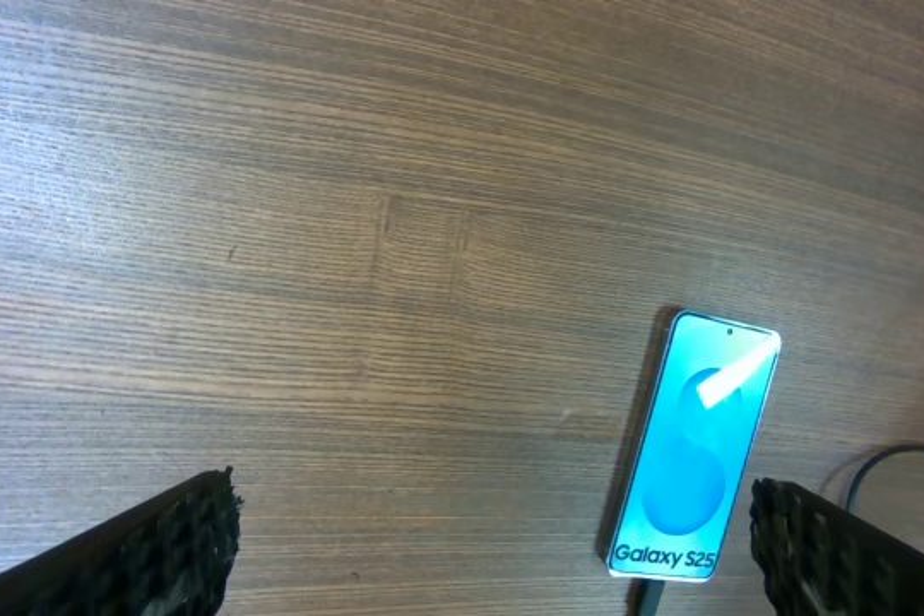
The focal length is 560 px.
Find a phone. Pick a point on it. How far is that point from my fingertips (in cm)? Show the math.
Where the fingertips would meet: pixel (500, 506), depth ~ 9.5 cm
Phone: pixel (719, 358), depth ~ 29.5 cm
Forward = object depth - fingertip depth = 29.5 - 9.5 = 20.0 cm
Right of the fingertips ~ 11.5 cm
Down from the fingertips ~ -0.8 cm
Total distance = sqrt(forward**2 + right**2 + down**2) = sqrt(20.0**2 + 11.5**2 + (-0.8)**2) = 23.1 cm
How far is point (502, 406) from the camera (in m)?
0.273
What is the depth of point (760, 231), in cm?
30.3
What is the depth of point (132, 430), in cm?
22.8
